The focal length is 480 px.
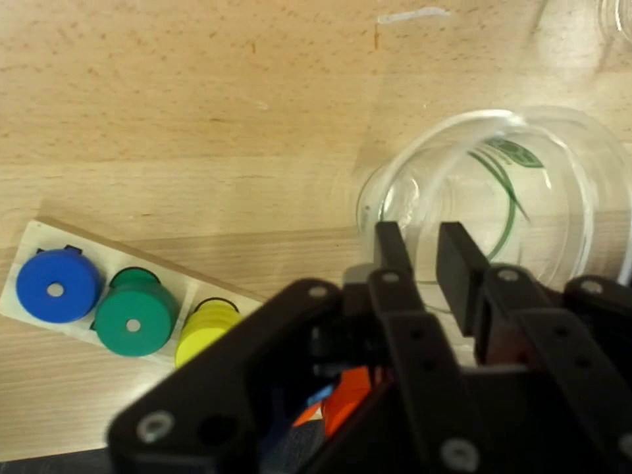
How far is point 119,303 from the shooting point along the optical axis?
0.263 meters

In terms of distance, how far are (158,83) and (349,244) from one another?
14.5 centimetres

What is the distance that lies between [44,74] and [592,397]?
0.987ft

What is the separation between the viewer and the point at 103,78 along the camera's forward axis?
0.913 feet

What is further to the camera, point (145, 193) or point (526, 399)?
point (145, 193)

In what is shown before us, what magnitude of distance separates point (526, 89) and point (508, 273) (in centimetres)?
22.1

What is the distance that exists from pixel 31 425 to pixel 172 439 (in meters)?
0.287

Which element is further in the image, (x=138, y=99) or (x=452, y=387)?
(x=138, y=99)

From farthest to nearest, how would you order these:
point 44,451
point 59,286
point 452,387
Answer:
point 44,451 → point 59,286 → point 452,387

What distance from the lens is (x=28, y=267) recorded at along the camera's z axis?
26.6cm

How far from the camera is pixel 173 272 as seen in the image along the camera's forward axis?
28.8cm

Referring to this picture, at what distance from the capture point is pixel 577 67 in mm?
301

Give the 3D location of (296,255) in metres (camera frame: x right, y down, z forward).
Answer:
(-0.012, 0.011, 0.303)

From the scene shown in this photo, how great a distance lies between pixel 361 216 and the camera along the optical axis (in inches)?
11.93

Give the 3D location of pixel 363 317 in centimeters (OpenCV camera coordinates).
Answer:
(1.2, 1.9, 11.6)

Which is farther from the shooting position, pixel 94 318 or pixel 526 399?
pixel 94 318

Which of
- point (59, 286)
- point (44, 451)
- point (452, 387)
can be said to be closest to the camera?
point (452, 387)

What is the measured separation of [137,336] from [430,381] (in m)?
0.220

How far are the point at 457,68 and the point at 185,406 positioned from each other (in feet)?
0.892

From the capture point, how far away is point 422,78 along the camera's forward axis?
29.2 centimetres

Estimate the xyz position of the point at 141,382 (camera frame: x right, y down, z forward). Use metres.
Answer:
(-0.108, 0.091, 0.309)

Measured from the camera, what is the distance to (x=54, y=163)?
11.16 inches

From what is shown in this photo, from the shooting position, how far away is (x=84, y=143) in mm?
283
